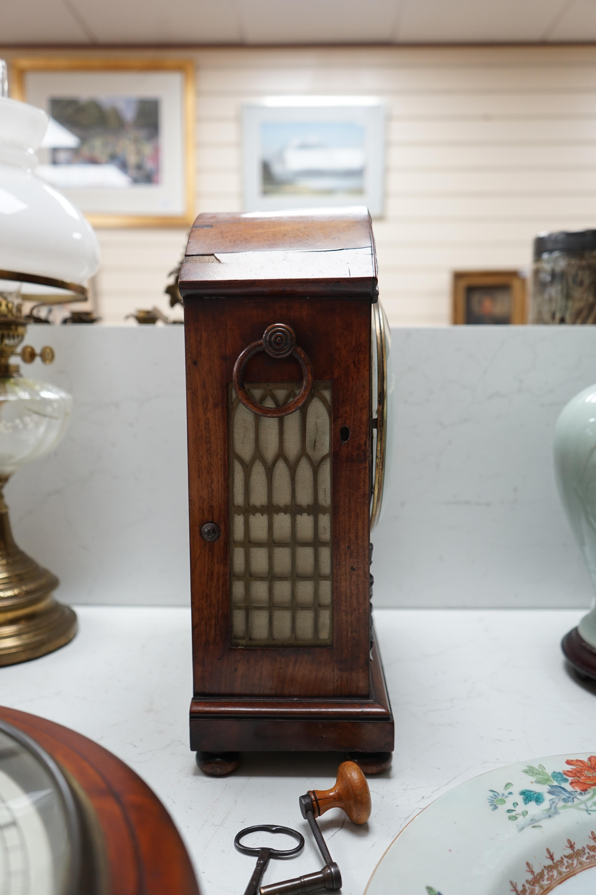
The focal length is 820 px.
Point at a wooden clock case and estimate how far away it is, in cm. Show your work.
Pixel: (336, 346)
Edges: (278, 216), (287, 749)
Apparent size = √((287 − 278)² + (749 − 216)²) = 533 px
True size ≈ 43.6 cm
Distance = focal length × true size ÷ apparent size = 820 × 43.6 ÷ 533 = 67.1 cm
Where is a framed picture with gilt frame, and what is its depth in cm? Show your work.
Pixel: (115, 135)
Edges: (42, 56), (192, 219)
Apparent size = √((192 − 42)² + (219 − 56)²) = 222 px
True size ≈ 69.3 cm
Distance = focal length × true size ÷ apparent size = 820 × 69.3 ÷ 222 = 256.0 cm
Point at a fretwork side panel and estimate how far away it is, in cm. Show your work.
Pixel: (280, 518)
Edges: (280, 382), (280, 645)
Apparent size = 645 − 382 = 263 px
True size ≈ 21.7 cm
Distance = focal length × true size ÷ apparent size = 820 × 21.7 ÷ 263 = 67.7 cm
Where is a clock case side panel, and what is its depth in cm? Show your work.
Pixel: (210, 493)
Edges: (274, 296), (281, 693)
Apparent size = √((281 − 274)² + (693 − 296)²) = 397 px
True size ≈ 32.5 cm
Distance = focal length × true size ÷ apparent size = 820 × 32.5 ÷ 397 = 67.1 cm
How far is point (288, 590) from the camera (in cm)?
68.0
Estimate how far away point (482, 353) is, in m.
1.015
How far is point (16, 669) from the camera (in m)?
0.866
